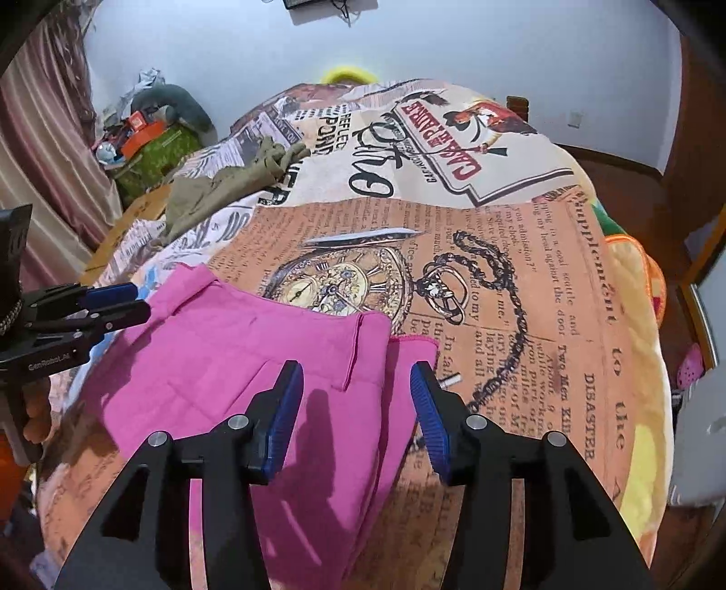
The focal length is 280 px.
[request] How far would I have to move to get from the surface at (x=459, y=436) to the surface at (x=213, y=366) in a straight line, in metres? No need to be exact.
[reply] 0.16 m
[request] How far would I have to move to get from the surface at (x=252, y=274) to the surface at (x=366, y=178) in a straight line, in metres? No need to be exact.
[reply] 0.18 m
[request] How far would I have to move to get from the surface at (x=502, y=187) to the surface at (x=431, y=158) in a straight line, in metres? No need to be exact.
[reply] 0.12 m
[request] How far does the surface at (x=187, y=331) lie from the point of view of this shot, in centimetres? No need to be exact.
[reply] 20 cm
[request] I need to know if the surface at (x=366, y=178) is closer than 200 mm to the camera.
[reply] no
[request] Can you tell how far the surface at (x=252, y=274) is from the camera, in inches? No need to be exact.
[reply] 11 in
